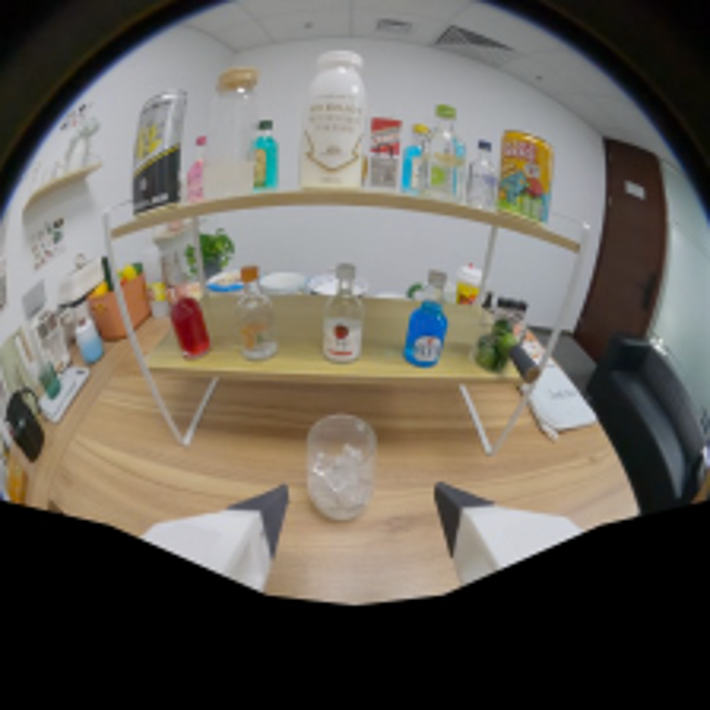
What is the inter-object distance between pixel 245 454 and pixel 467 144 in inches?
88.28

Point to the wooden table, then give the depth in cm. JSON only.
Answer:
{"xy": [144, 461], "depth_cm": 31.3}

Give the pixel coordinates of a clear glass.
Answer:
(340, 464)

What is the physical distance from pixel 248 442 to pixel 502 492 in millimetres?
380

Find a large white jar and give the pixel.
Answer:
(334,112)

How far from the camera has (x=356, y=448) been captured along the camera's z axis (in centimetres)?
28.7

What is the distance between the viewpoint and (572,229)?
68.23 inches

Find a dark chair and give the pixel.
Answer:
[657, 416]

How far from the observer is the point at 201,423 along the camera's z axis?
0.397m

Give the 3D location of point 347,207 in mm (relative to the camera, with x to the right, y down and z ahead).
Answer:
(-57, -1055, 1755)

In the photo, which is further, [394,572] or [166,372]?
[166,372]

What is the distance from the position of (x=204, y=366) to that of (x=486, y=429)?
1.413 feet

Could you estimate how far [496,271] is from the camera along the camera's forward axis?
2031 mm

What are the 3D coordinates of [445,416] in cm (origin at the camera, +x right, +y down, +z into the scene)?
(15.3, 10.2, 44.6)

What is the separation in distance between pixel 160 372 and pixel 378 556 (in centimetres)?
33.2

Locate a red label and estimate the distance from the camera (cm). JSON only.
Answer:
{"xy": [340, 334], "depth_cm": 26.4}

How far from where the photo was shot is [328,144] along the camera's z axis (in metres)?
0.162

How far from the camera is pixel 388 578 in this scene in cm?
23.1

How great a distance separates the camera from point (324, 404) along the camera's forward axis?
45.9 centimetres

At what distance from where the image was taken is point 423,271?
204.3cm

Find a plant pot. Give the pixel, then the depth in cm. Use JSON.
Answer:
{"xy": [210, 267], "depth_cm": 128.1}

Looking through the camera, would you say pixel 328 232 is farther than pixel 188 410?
Yes

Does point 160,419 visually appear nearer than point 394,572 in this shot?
No
